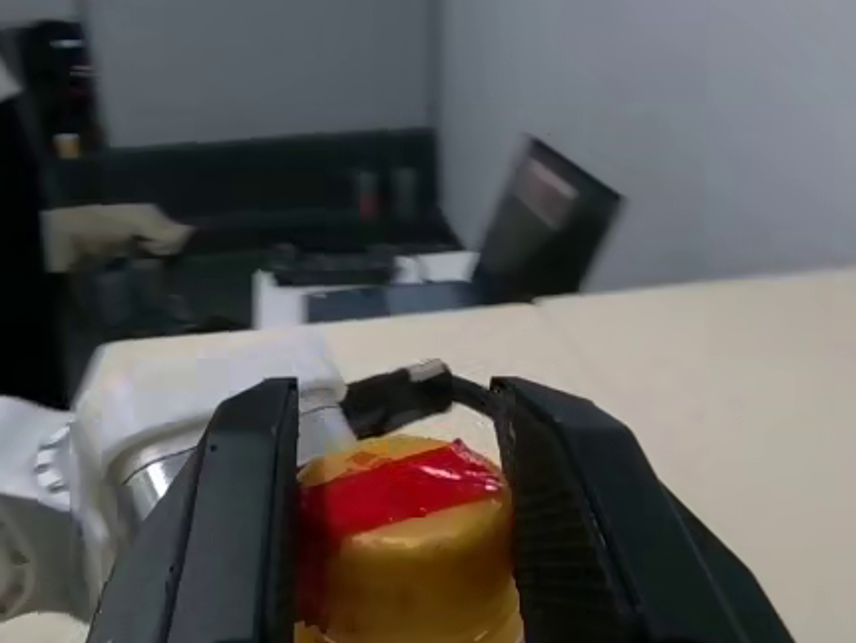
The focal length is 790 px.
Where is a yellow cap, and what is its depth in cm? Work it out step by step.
Position in the image: (415, 620)
Edges: (311, 566), (510, 566)
Apparent size = 510 - 311 = 199 px
Real size ~ 2.3 cm
Depth = focal length * real size / apparent size = 790 * 2.3 / 199 = 9.1 cm
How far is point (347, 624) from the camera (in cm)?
8.8
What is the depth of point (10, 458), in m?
0.235
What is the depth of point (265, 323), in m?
1.019
